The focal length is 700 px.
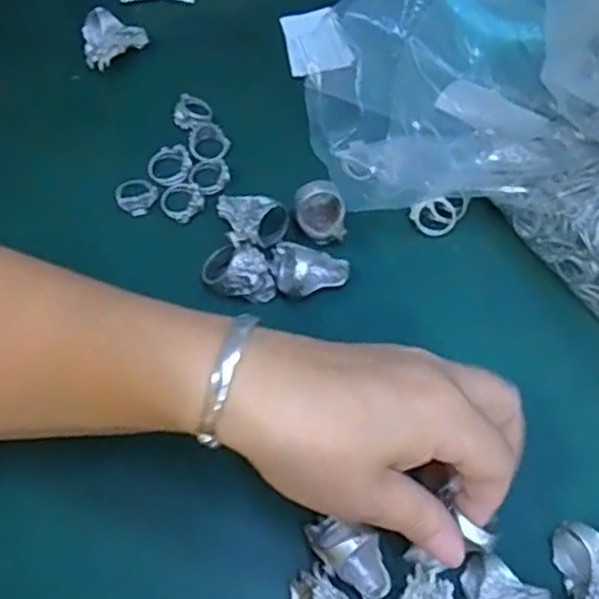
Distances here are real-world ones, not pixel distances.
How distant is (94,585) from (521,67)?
32.2cm

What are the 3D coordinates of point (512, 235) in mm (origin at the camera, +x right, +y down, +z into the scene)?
(115, -35, 381)

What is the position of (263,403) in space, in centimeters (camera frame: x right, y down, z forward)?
(-1.2, 3.6, 24.2)

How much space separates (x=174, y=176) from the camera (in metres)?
0.389

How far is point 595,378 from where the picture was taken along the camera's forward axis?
353 millimetres

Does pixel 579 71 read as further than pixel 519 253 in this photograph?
No

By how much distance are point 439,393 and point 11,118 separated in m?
0.318

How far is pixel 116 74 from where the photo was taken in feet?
1.415

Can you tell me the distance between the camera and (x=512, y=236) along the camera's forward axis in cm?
38.1

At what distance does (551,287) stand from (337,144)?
13.7cm

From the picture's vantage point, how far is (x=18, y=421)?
273mm

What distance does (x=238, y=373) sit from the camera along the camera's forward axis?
0.244 metres

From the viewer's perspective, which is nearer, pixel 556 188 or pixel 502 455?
pixel 502 455

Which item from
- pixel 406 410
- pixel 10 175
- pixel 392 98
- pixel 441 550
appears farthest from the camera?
pixel 10 175

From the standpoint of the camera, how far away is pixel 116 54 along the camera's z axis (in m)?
0.424

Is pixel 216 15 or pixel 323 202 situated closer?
pixel 323 202

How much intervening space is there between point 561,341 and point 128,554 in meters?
0.236

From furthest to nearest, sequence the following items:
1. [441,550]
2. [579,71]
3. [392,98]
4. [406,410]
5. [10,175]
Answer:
[10,175], [392,98], [579,71], [441,550], [406,410]

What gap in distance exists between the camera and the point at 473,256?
0.381m

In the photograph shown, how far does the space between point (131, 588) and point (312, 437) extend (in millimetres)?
121

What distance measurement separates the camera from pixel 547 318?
37.0 cm

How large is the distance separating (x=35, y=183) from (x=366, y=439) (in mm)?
292

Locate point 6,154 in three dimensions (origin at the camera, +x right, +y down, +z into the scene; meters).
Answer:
(-0.175, -0.086, 0.421)
